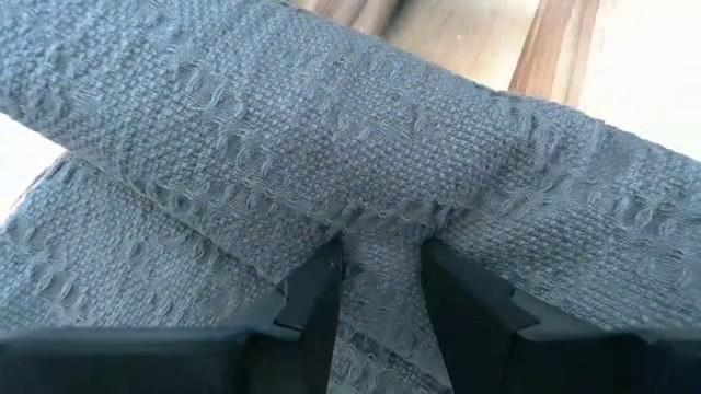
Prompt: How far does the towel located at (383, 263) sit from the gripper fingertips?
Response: 0.006 m.

